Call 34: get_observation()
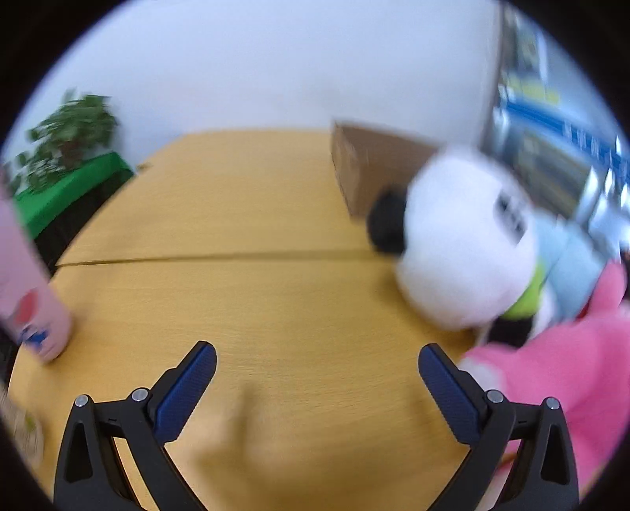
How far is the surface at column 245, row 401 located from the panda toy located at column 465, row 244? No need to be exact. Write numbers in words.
seventeen centimetres

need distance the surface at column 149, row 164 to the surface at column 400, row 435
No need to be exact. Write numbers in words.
sixty-eight centimetres

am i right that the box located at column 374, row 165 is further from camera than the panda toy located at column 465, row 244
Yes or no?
yes

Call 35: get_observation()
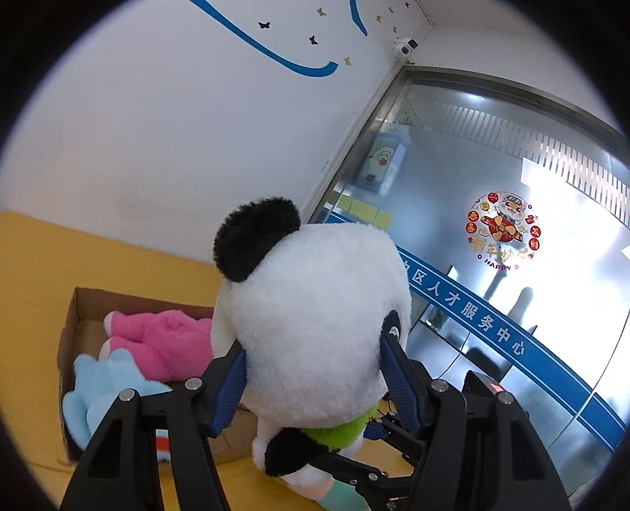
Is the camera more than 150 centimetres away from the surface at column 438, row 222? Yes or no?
no

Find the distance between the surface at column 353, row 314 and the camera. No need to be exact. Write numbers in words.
eleven centimetres

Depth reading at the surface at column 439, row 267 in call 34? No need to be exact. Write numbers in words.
fourteen centimetres

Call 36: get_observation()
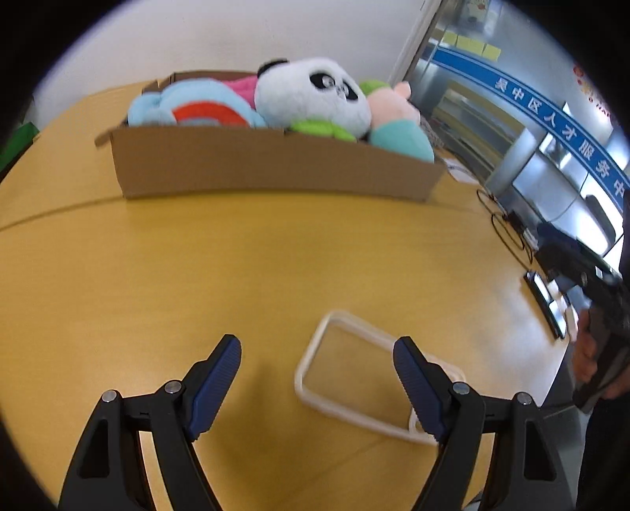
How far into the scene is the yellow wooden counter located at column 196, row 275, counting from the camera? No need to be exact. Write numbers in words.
eighteen centimetres

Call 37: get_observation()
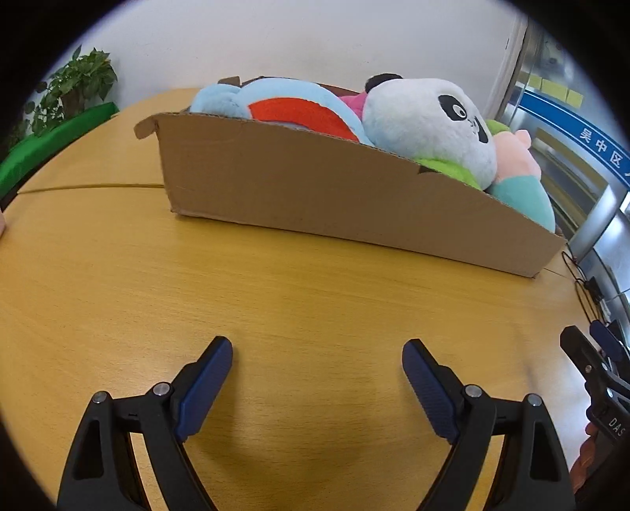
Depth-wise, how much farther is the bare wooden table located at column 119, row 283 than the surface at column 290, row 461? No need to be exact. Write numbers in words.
four centimetres

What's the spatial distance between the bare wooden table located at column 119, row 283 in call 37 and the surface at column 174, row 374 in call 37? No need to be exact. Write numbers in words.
eight centimetres

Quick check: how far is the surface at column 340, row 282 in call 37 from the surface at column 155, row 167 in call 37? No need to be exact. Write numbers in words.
twenty-five centimetres

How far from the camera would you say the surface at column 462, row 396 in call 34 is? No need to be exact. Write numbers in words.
seven centimetres

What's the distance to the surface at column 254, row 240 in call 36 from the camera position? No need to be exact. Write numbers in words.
twenty-two centimetres

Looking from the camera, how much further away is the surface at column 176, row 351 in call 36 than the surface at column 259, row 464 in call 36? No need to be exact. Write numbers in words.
three centimetres

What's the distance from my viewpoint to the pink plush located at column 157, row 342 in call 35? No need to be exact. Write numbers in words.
thirty-four centimetres

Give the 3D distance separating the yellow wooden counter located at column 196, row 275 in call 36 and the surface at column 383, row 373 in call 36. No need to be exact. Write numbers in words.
seventeen centimetres

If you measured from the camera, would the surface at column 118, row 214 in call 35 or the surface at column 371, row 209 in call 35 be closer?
the surface at column 118, row 214 in call 35

